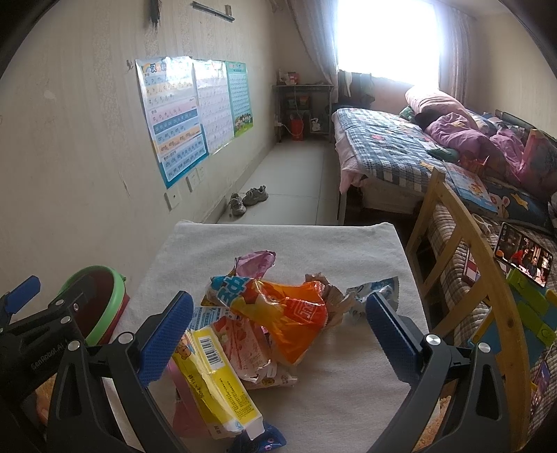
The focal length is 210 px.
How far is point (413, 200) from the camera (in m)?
0.642
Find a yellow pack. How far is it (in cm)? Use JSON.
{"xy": [213, 370], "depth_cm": 16.6}
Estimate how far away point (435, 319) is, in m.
0.462
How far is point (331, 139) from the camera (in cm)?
237.5
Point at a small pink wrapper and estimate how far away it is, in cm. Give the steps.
Location: (255, 262)
Opposite edges: (235, 261), (273, 266)
Size in the image = √((273 − 235)² + (266 − 261)²) = 38 px
Physical size ≈ 6.0 cm
Depth = focal length × physical size / size in the image = 210 × 6.0 / 38 = 33.2 cm
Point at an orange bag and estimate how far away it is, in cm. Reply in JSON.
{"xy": [289, 314], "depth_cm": 22.5}
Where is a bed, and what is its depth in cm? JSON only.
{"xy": [411, 150], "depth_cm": 79.4}
